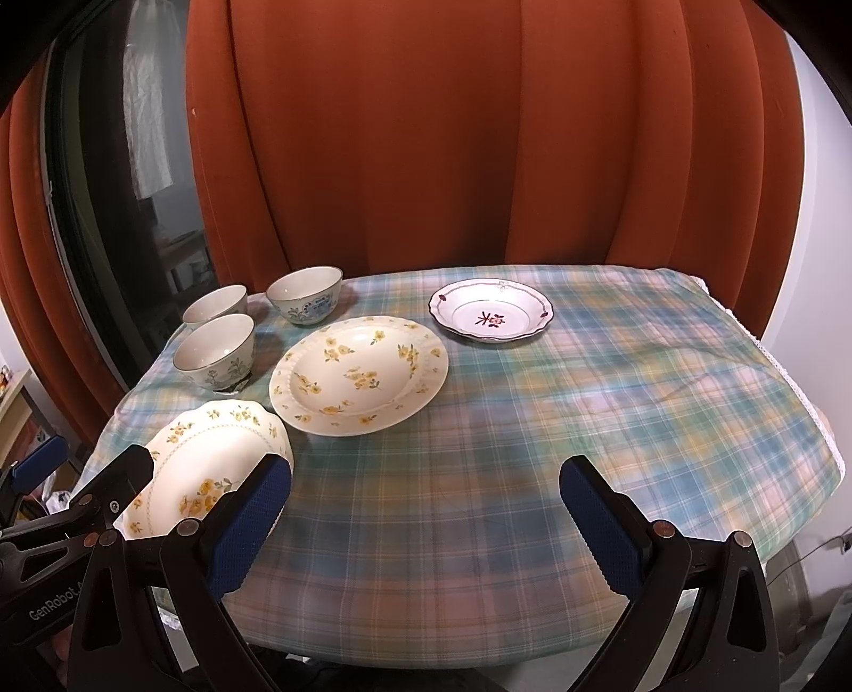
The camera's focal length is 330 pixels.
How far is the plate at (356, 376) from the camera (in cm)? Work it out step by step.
Real size ≈ 20.2 cm
Opposite edges: (270, 398), (447, 353)
Apparent size = √((447 − 270)² + (398 − 353)²) = 183 px
Depth = focal length × real size / apparent size = 330 × 20.2 / 183 = 36.4 cm
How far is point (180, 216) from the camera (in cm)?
109.1
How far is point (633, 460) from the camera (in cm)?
26.8
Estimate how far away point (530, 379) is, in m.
0.373
